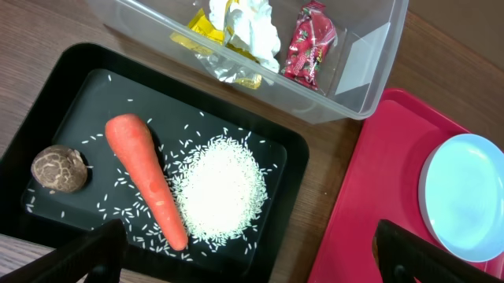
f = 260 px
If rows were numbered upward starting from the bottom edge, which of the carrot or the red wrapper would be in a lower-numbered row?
the carrot
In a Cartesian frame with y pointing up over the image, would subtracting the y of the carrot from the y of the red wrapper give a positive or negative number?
positive
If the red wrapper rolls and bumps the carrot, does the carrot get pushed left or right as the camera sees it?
left
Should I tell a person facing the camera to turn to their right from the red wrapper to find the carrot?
yes
